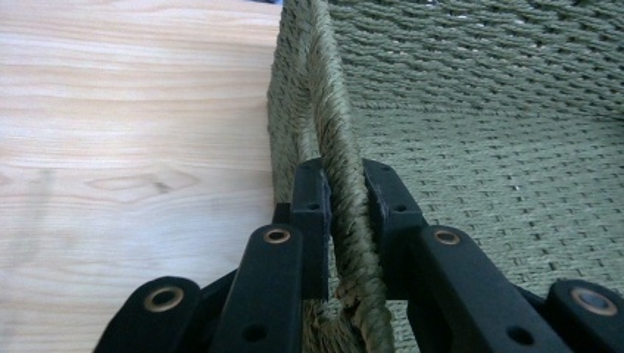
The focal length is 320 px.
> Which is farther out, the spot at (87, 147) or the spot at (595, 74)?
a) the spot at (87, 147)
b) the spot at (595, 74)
b
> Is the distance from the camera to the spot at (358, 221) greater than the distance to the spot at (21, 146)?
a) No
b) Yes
a
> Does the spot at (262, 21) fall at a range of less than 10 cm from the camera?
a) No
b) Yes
a
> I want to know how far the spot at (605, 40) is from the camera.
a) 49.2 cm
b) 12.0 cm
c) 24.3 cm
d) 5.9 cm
c
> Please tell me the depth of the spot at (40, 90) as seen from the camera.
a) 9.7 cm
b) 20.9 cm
b
